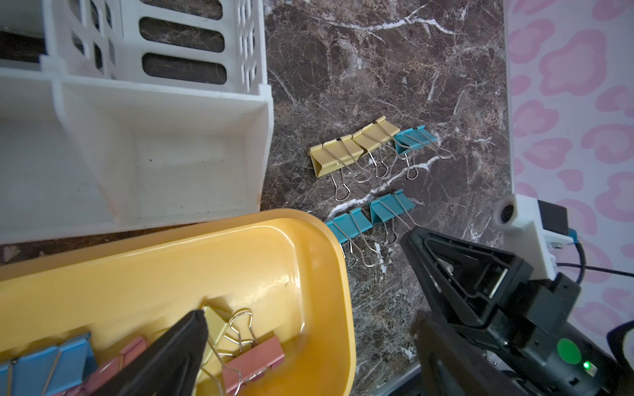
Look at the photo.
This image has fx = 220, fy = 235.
1. gripper-frame offset to the pink clip at (x=265, y=355)?
left 4 centimeters; down 11 centimeters; forward 5 centimeters
2. gripper-frame offset to the blue clip at (x=414, y=134)?
right 13 centimeters; up 3 centimeters; forward 21 centimeters
